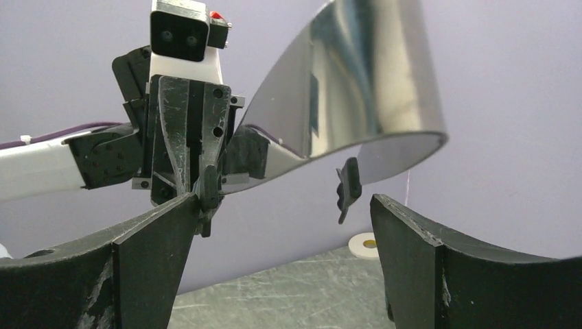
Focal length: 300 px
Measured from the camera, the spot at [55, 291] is 6.2 cm away.
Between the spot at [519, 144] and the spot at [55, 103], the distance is 90.7 cm.
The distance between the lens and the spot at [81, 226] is 63.9 cm.
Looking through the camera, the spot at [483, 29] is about 59.5 cm away.
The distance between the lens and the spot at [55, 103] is 58.3 cm.
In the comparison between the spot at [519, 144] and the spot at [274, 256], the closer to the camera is the spot at [519, 144].
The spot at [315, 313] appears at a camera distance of 62.5 cm.
